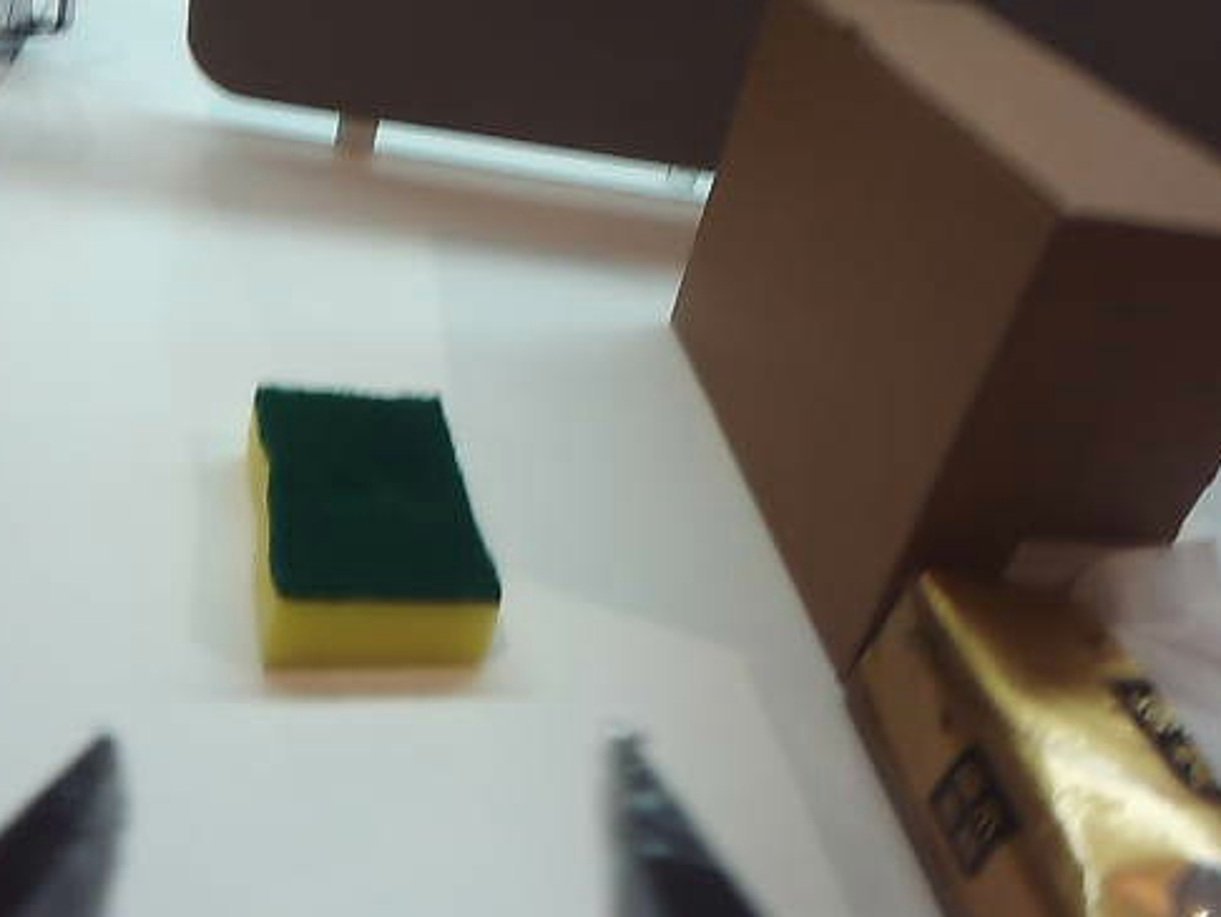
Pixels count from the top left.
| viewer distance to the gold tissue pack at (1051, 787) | 11.4 inches |
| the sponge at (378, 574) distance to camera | 13.4 inches |
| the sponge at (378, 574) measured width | 2.7 inches |
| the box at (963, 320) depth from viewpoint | 13.2 inches |
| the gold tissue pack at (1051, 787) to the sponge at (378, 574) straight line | 7.3 inches |
